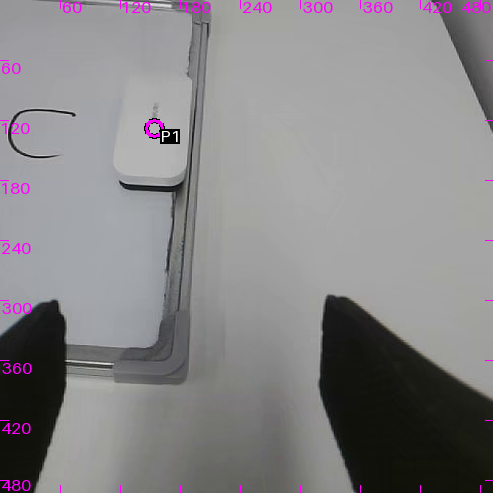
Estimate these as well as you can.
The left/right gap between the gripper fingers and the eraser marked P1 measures 2.7 centimetres left.
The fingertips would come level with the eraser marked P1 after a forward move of 33.1 centimetres.
